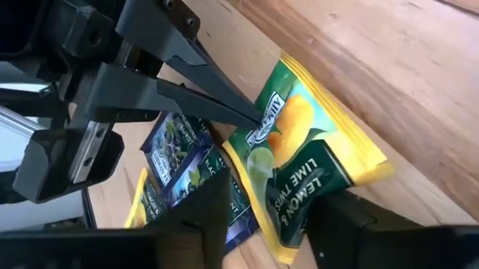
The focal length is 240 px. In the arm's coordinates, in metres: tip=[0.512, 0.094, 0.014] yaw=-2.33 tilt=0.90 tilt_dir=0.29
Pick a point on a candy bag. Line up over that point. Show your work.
Candy bag: at (308, 156)
Spot straight below the gripper: (278, 175)
Error right in the picture ≈ 0.014 m
Error up in the picture ≈ 0.010 m
Picture right, in the arm's axes = (cos(yaw), sin(yaw)) = (cos(-2.33), sin(-2.33)) = (-0.688, -0.725)
Picture up, in the arm's axes = (-sin(yaw), cos(yaw)) = (0.725, -0.688)
Move = error right × picture right + error up × picture up = 0.014 × (-0.688, -0.725) + 0.010 × (0.725, -0.688) = (-0.002, -0.017) m
New position = tip + move = (0.512, 0.094) + (-0.002, -0.017) = (0.510, 0.077) m
Distance to move = √((-0.002)² + (-0.017)²) = 0.017 m
Lined up before the move (within 0.02 m)? 0.017 < 0.02, so yes
